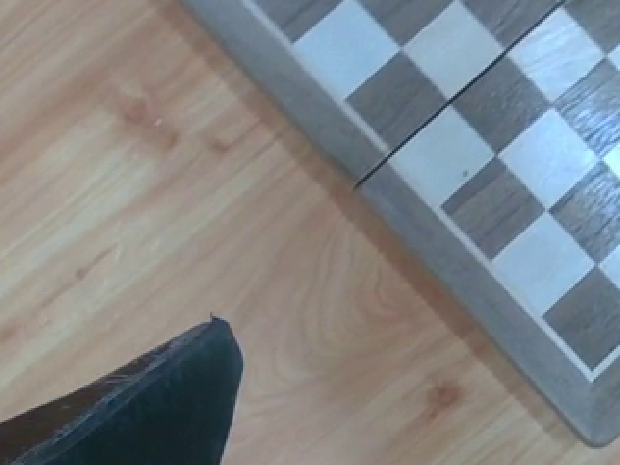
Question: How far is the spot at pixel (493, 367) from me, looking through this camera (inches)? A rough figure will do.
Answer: 14 inches

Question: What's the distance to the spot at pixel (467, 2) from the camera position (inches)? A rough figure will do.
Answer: 13 inches

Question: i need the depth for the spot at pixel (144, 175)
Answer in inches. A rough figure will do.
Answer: 15 inches

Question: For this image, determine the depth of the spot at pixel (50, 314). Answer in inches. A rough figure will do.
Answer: 15 inches

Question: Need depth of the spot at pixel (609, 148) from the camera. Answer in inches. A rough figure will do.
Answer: 13 inches

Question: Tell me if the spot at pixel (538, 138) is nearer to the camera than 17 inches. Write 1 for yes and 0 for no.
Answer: 1

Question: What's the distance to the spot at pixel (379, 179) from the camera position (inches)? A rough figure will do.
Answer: 13 inches

